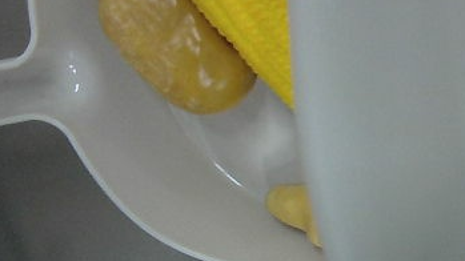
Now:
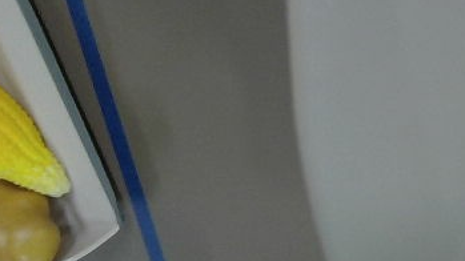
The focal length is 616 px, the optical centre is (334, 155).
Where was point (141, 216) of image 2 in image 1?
out of view
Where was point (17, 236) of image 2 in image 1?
hidden
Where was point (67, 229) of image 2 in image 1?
hidden
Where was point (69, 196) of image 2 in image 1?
hidden
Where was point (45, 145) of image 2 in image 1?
hidden
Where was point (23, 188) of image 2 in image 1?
hidden
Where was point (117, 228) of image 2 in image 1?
out of view
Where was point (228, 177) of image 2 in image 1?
out of view
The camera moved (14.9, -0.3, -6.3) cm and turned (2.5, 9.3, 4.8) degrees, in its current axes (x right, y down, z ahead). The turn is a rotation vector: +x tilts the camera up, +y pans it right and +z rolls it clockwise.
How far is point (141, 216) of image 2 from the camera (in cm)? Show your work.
Match in image 1: out of view, so can't triangulate
Estimated depth: about 36.9 cm
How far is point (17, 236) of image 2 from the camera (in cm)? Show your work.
Match in image 1: hidden, so can't triangulate
Estimated depth: about 33.4 cm
